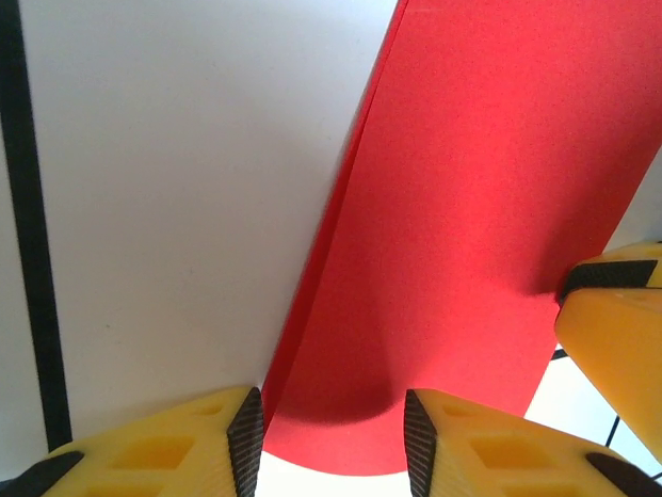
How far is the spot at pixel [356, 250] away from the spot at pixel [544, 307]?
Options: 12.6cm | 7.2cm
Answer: 7.2cm
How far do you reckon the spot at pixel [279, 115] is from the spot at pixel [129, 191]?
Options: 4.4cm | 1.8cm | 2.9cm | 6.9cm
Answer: 2.9cm
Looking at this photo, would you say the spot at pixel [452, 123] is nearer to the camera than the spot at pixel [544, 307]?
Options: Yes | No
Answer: Yes
